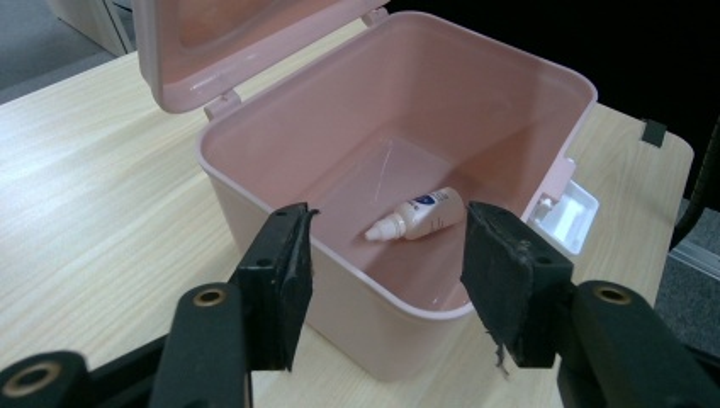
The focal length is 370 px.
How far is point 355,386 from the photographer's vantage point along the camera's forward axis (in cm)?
23.7

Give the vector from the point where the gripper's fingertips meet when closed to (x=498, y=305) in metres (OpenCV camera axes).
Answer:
(0.022, 0.015, -0.031)

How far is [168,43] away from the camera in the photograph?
0.545 ft

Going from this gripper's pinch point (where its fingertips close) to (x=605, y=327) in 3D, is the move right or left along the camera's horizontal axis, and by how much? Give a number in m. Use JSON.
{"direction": "right", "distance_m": 0.030}

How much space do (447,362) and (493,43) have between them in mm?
229

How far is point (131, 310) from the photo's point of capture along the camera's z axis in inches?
10.04

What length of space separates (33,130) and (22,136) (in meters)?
0.01

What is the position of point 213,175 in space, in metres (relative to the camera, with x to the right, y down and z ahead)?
(-0.072, -0.014, 0.180)

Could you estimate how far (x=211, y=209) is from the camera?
314 millimetres

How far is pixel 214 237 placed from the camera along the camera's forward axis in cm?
29.8

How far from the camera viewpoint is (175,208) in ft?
1.02

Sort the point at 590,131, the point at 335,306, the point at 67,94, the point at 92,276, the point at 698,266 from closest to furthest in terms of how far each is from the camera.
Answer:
1. the point at 335,306
2. the point at 92,276
3. the point at 67,94
4. the point at 590,131
5. the point at 698,266

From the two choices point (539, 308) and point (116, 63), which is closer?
point (539, 308)

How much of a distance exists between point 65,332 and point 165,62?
0.20 metres

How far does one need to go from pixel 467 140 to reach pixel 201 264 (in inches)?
9.66

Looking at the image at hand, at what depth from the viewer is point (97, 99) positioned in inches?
15.38

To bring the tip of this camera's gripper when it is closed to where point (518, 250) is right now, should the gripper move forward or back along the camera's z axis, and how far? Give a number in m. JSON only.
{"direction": "back", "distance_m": 0.037}

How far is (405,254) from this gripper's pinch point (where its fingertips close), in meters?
0.19

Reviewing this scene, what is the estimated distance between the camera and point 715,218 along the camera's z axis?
136.7cm

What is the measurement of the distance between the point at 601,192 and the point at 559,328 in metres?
0.36

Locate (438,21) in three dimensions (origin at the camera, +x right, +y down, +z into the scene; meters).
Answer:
(0.061, -0.141, 0.283)

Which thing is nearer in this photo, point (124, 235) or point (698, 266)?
point (124, 235)

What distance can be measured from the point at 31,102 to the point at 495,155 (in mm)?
467

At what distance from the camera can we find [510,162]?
12.39 inches

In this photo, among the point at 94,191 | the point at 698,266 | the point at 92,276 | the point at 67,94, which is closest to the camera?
the point at 92,276

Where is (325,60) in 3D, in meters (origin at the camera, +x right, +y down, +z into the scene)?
(-0.023, -0.094, 0.241)
